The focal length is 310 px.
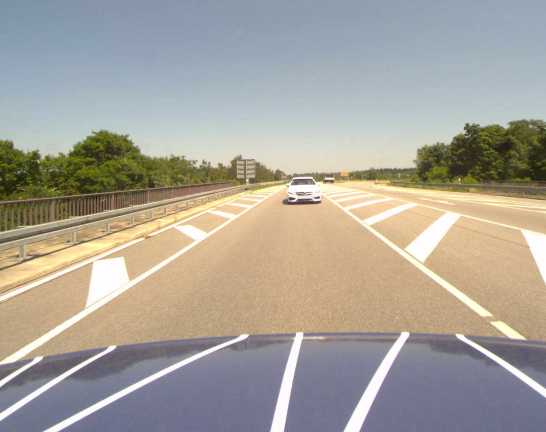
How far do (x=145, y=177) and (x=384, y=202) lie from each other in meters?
31.3

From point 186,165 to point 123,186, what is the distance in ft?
23.3

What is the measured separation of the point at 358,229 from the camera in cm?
921

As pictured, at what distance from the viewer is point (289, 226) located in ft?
33.7

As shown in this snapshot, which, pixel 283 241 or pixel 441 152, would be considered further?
pixel 441 152

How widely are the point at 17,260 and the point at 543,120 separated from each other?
163 feet

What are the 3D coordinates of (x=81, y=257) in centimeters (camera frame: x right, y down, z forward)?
(-399, 82, 714)

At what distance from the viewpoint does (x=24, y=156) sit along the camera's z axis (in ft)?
130

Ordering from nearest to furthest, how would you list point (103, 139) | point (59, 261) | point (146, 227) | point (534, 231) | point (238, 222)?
point (59, 261)
point (534, 231)
point (146, 227)
point (238, 222)
point (103, 139)

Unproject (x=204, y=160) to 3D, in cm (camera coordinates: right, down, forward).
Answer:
(-923, -764, 4319)

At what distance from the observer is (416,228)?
28.9 ft

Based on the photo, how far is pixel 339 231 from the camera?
356 inches

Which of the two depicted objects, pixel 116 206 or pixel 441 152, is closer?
pixel 116 206

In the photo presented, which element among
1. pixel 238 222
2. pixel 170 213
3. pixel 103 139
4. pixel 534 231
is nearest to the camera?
pixel 534 231

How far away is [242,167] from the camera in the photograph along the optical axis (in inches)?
1684

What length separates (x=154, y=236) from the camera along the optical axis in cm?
982

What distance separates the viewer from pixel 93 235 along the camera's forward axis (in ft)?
31.0

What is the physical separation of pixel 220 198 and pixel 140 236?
537 inches

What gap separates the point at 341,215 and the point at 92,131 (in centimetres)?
3592

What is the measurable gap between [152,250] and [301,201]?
949 centimetres

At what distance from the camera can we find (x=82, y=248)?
8.00 m

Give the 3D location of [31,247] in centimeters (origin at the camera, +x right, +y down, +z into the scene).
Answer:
(-429, 51, 614)

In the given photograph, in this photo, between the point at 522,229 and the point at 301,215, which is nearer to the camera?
the point at 522,229
